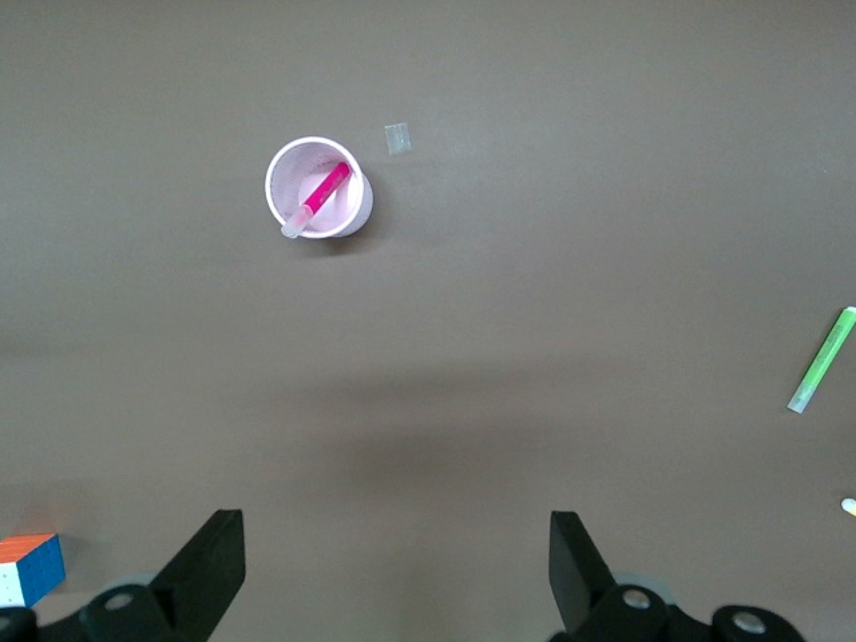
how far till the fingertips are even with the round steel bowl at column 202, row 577 Round steel bowl not found
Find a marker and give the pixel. column 323, row 194
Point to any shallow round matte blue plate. Not in frame
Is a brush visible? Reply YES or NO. NO
